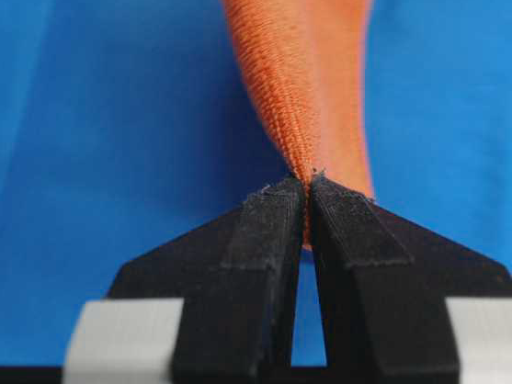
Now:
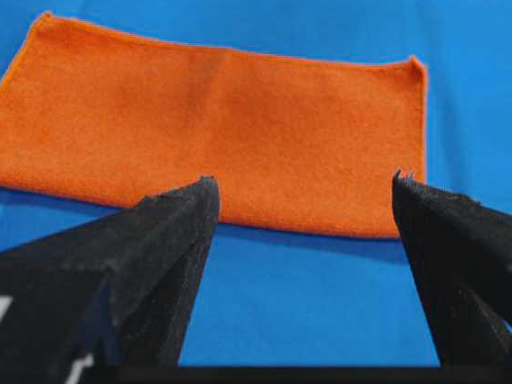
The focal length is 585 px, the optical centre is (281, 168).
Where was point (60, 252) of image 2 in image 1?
on the gripper
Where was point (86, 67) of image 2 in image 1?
out of view
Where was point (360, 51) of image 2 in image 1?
out of view
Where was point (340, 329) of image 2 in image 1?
hidden
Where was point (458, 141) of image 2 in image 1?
out of view
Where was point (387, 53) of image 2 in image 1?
out of view
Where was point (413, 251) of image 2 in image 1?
on the gripper
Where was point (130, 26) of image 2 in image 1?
out of view
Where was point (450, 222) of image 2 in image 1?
on the gripper
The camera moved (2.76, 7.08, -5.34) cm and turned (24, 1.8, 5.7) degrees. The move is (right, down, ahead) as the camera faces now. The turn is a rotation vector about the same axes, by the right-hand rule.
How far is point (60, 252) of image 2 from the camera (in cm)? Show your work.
Match in image 1: it moves with the camera, so can't triangulate
Depth by eye ≈ 8.6 cm
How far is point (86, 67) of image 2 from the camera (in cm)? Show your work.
Match in image 1: out of view, so can't triangulate
Depth by eye ≈ 42.3 cm
